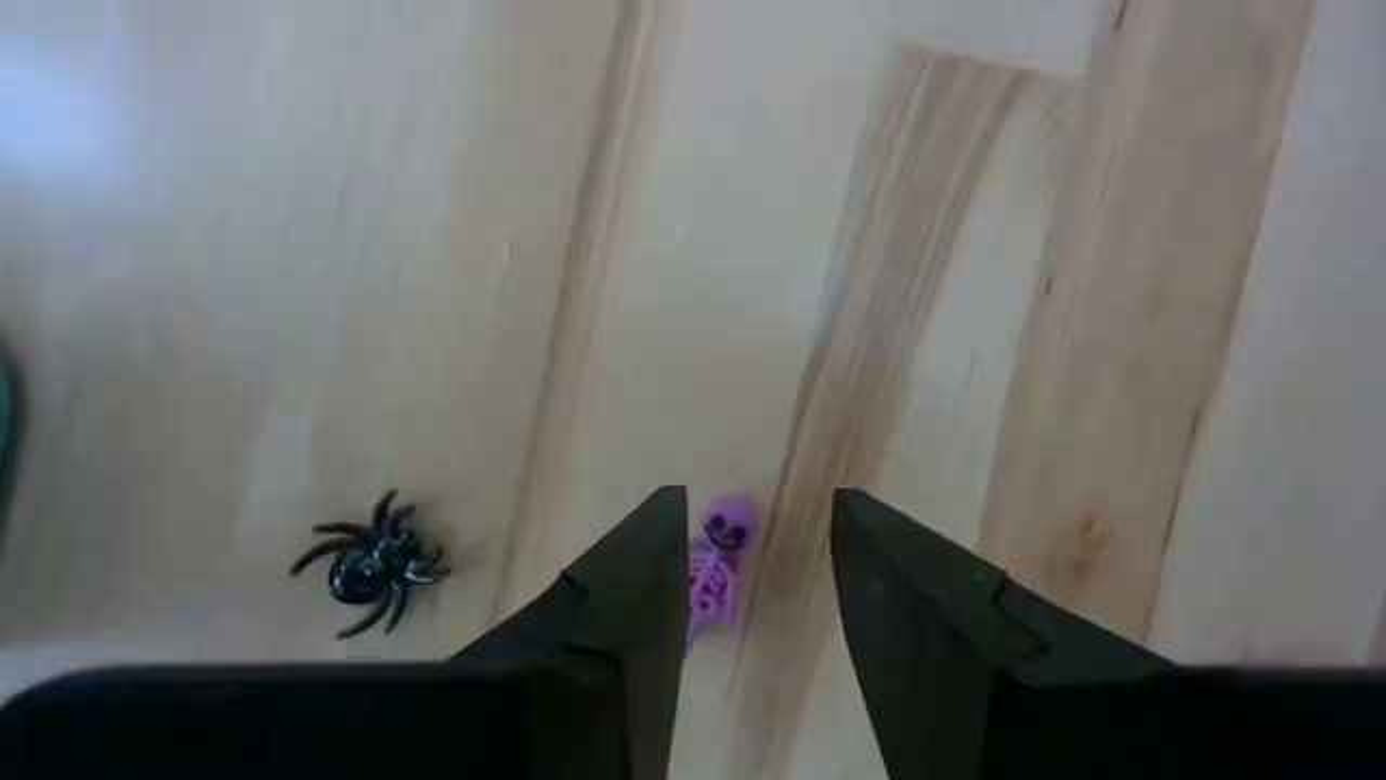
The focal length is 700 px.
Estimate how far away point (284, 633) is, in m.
0.158
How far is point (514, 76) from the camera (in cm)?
15.2
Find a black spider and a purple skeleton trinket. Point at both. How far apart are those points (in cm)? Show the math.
Black spider: pixel (373, 557), depth ≈ 15.4 cm
Purple skeleton trinket: pixel (720, 568), depth ≈ 15.2 cm
Gap across the image ≈ 7.6 cm
Depth gap = 15.4 - 15.2 = 0.2 cm
Straight-line distance = √(gap across the image² + depth gap²) = √(7.6² + 0.2²) = 7.6 cm
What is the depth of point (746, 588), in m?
0.153
